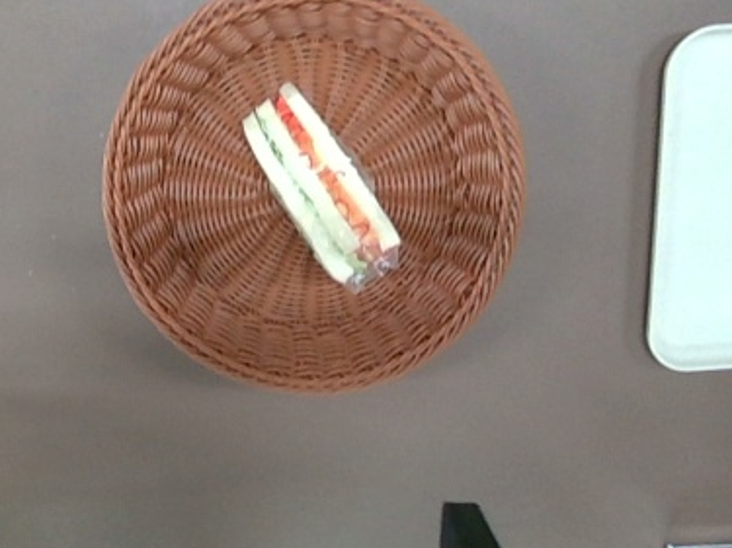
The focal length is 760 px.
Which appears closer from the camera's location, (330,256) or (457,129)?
(330,256)

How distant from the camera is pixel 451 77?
525 mm

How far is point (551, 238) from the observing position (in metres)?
0.607

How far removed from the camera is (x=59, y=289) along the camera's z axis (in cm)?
57.9

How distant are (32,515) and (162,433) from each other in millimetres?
143

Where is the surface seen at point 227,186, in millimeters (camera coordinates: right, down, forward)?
(-104, -65, 556)

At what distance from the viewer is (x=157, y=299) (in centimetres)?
53.6

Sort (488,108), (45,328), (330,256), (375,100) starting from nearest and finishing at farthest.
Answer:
(330,256) < (488,108) < (375,100) < (45,328)

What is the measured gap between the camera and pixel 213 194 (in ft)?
1.826

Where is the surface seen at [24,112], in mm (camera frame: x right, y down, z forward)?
(-255, -122, 540)

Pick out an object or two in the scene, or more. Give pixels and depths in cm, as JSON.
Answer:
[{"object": "basket", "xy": [188, 262], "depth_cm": 56.9}, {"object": "sandwich", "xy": [321, 184], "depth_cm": 48.4}]

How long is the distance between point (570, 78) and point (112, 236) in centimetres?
35.3

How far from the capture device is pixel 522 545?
68.0cm

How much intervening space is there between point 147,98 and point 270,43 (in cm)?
9.8

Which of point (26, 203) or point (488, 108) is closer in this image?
point (488, 108)

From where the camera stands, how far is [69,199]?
56.1 centimetres

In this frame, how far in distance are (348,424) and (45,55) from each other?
1.228 ft

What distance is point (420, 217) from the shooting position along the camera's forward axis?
0.580 meters
